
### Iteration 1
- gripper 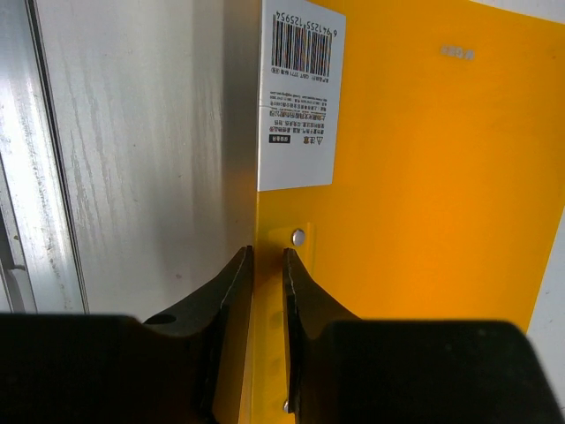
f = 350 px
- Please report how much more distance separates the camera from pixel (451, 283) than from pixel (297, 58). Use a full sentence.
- Subtracting the depth of pixel (297, 58) from that of pixel (451, 283) gives 8.9 cm.

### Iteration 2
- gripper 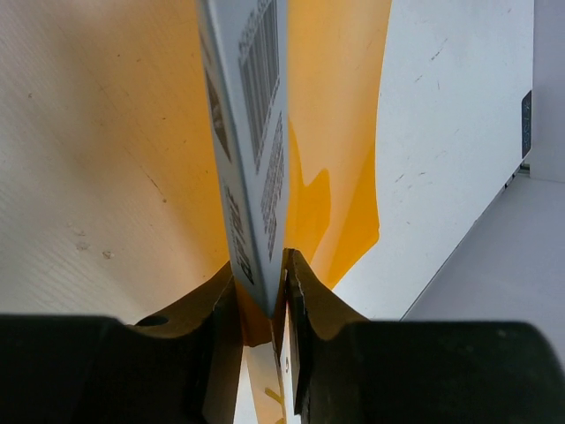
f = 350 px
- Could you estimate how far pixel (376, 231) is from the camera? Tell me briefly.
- The scene depth at pixel (376, 231) is 37.7 cm.
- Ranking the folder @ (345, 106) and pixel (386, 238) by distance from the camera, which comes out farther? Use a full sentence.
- Out of the folder @ (345, 106) and pixel (386, 238), the one further from the camera is pixel (386, 238).
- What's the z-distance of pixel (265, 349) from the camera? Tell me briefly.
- The depth of pixel (265, 349) is 11.8 cm.

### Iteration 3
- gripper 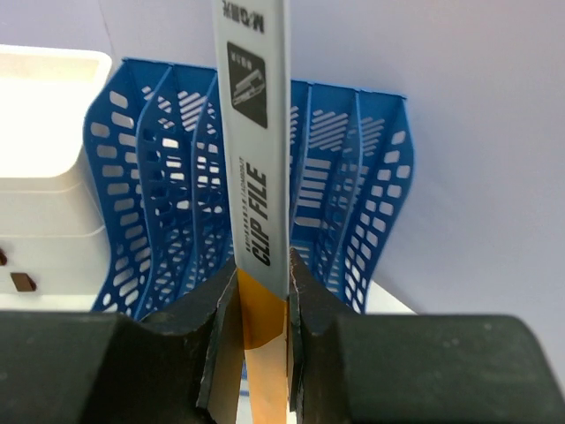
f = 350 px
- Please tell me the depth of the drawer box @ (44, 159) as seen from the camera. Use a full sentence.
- In this image, the depth of the drawer box @ (44, 159) is roughly 35.7 cm.
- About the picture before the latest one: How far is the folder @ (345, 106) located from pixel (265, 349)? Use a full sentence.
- The vector from the folder @ (345, 106) to pixel (265, 349) has a length of 24.1 cm.

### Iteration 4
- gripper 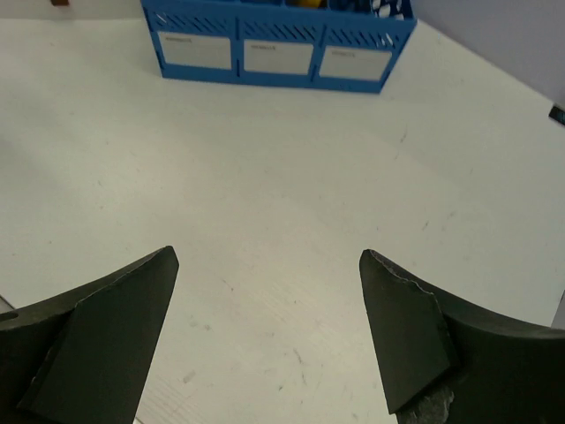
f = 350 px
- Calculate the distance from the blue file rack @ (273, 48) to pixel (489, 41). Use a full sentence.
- The Euclidean distance from the blue file rack @ (273, 48) to pixel (489, 41) measures 37.0 cm.
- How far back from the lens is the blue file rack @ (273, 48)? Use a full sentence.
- Looking through the camera, the blue file rack @ (273, 48) is about 43.5 cm away.
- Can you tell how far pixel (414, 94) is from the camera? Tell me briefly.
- The depth of pixel (414, 94) is 52.3 cm.
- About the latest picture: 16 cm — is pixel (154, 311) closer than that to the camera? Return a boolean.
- true
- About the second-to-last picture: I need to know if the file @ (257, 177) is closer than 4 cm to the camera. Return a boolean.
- false
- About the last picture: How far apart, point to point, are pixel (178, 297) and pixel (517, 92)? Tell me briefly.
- The distance of pixel (178, 297) from pixel (517, 92) is about 59.3 cm.
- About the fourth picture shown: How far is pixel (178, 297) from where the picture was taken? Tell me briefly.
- The range from the camera to pixel (178, 297) is 38.3 cm.
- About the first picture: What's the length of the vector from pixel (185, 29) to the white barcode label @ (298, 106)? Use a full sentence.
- A string stretched from pixel (185, 29) to the white barcode label @ (298, 106) would measure 5.6 cm.
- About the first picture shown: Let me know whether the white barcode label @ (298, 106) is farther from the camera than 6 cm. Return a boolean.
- true
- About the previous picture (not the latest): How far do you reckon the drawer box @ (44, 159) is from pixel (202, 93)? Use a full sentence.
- Measured point to point, the drawer box @ (44, 159) and pixel (202, 93) are 18.2 cm apart.
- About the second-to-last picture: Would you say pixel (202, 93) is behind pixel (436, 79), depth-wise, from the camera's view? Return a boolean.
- true
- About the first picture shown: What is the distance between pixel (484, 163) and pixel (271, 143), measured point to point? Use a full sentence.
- In the real scene, pixel (484, 163) and pixel (271, 143) are separated by 14.3 cm, point to point.
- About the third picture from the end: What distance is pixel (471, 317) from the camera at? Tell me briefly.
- Measured from the camera, pixel (471, 317) is 49.0 cm away.
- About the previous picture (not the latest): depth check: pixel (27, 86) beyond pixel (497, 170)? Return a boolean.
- true
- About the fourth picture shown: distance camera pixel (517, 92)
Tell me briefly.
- Along the camera's viewing axis, pixel (517, 92) is 54.7 cm out.
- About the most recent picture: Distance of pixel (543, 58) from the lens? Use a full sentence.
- The estimated depth of pixel (543, 58) from the camera is 52.1 cm.
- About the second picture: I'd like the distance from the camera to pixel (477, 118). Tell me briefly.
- The photo places pixel (477, 118) at a depth of 44.7 cm.
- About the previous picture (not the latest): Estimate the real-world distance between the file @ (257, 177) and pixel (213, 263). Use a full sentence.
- The 3D distance between the file @ (257, 177) and pixel (213, 263) comes to 42.1 cm.
